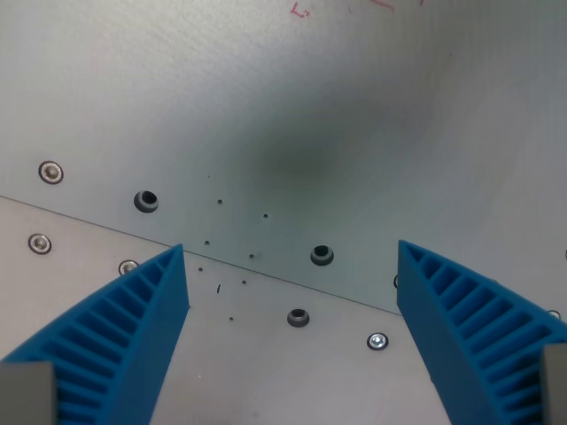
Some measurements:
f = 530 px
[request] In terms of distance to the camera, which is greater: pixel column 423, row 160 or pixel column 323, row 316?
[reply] pixel column 323, row 316
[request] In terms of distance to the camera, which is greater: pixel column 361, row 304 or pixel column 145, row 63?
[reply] pixel column 361, row 304
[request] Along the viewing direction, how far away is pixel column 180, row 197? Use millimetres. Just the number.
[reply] 394
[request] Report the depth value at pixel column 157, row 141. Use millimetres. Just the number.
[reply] 374
